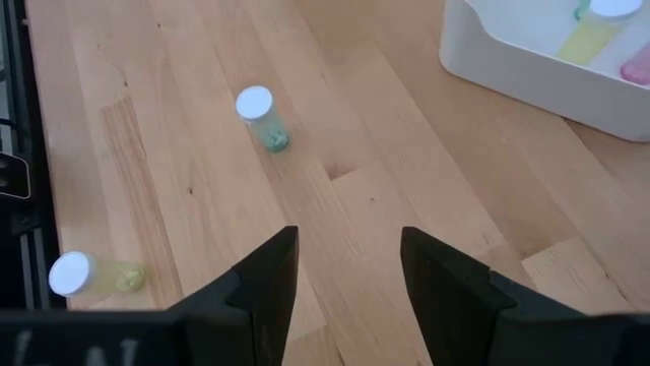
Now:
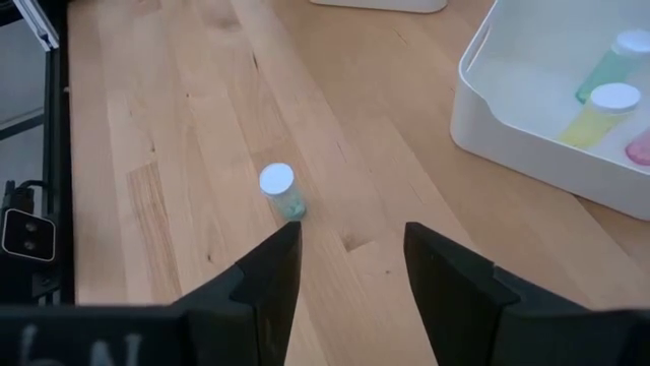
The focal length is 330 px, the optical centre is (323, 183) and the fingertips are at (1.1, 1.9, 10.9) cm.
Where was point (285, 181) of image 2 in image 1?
[264, 105]
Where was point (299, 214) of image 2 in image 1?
[281, 143]
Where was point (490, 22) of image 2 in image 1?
out of view
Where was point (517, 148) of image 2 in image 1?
[508, 68]
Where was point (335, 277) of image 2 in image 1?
[319, 205]
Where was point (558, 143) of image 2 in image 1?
[555, 59]
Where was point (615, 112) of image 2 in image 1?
[615, 20]
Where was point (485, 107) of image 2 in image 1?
[476, 19]
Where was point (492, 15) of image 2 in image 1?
out of view
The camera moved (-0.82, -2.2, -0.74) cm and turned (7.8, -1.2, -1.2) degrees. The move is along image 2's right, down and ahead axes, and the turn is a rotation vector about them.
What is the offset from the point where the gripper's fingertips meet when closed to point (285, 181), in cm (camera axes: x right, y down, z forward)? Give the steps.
Same point in image 1: (264, 105)
Lens distortion: small
With the camera's turn undone = (264, 105) rotated by (-7.8, 1.2, 1.2) degrees = (273, 150)
Shift in y = 150 − 181 = -31 px
Pixels from centre = 150 − 183 = -33 px
Depth = (focal length × move down − pixels from centre × move ahead) / shift = (330 × (-2.2) − (-33) × (-0.74)) / (-31) = (-726 − 24.42) / (-31) = -750.42 / (-31) = 24.2 cm
Right of the camera = (x − centre x) × depth / focal length = (285 − 323) × 24.2 / 330 = -2.8 cm
Down from the camera = (y − centre y) × depth / focal length = (181 − 183) × 24.2 / 330 = -0.1 cm
From the fingertips = (right, down, depth) − fingertips = (-2.8, -0.1, 24.2) − (1.1, 1.9, 10.9) = (-3.9, -2.0, 13.3) cm
Would the fingertips close on that exact spot? no
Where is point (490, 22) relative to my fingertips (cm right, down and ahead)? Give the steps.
Same point in image 1: out of view, so can't triangulate
Estimated depth ≈ 27.2 cm
Right of the camera ≈ 13.9 cm
Down from the camera ≈ -13.4 cm
From the fingertips = (right, down, depth) − fingertips = (13.9, -13.4, 27.2) − (1.1, 1.9, 10.9) = (12.8, -15.3, 16.3) cm
Would the fingertips close on that exact spot? no
